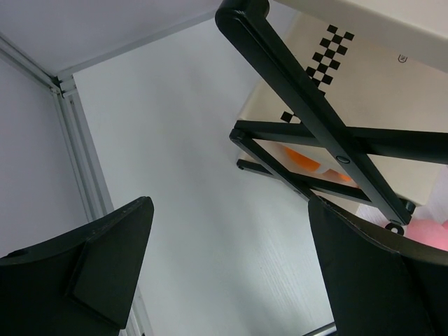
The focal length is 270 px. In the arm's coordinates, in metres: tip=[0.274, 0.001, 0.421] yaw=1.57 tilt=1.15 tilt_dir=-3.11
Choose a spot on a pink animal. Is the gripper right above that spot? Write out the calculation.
Pink animal: at (428, 232)
Going straight down, the gripper lands at: (245, 233)
Error right in the image ≈ 0.299 m
Error up in the image ≈ -0.002 m
Image right, in the arm's axes = (cos(yaw), sin(yaw)) = (cos(1.57), sin(1.57)) = (0.001, 1.000)
Image up, in the arm's axes = (-sin(yaw), cos(yaw)) = (-1.000, 0.001)
Move = error right * image right + error up * image up = 0.299 * (0.001, 1.000) + (-0.002) * (-1.000, 0.001) = (0.002, 0.299) m
Goal = tip + move = (0.274, 0.001) + (0.002, 0.299) = (0.276, 0.300) m
Length of the move = sqrt(0.002^2 + 0.299^2) = 0.299 m
Lined up (within 0.02 m)? 0.299 >= 0.02, so no
